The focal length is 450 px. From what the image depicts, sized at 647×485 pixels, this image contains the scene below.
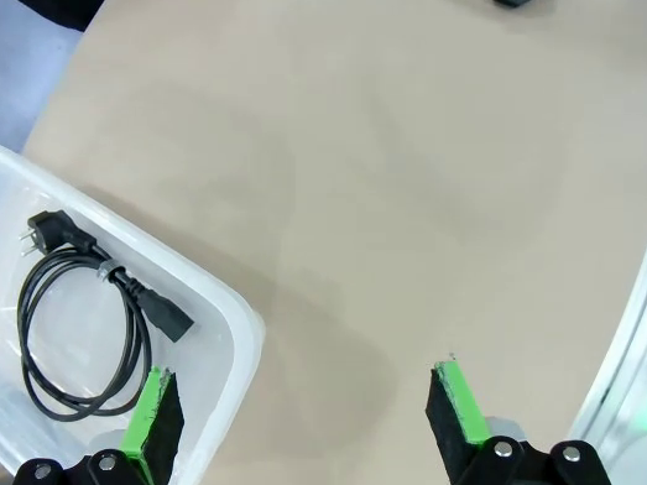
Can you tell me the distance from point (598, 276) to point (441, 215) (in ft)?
0.47

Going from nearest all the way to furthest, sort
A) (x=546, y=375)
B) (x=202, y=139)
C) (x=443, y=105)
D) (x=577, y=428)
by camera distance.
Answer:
(x=546, y=375) < (x=443, y=105) < (x=202, y=139) < (x=577, y=428)

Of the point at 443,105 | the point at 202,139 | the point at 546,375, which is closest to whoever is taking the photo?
the point at 546,375

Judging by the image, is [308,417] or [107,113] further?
[107,113]

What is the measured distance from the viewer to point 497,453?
0.309 feet

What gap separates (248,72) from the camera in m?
0.38

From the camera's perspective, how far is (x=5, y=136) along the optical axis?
4.856 feet

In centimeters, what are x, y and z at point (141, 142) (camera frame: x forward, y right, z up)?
(38.6, -16.8, 9.4)

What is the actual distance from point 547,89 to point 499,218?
0.13m

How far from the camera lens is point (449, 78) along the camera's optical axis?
0.35m

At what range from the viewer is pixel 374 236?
0.35m

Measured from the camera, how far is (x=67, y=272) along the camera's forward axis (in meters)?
0.37

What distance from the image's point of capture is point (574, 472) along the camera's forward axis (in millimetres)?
84

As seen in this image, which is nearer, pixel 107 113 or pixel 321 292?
pixel 321 292

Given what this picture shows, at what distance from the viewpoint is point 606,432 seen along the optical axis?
43.7cm

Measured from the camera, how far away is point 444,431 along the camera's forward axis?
12.0cm

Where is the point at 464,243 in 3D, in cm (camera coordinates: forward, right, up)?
(33.9, 11.0, 0.0)

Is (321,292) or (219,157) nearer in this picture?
(321,292)

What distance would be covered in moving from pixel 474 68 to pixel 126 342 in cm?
36.7

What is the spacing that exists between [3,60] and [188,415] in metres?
2.02

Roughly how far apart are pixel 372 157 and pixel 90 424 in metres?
0.34

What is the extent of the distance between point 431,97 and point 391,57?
50 millimetres

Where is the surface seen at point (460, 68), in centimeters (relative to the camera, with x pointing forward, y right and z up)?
(35.3, 11.8, 14.9)
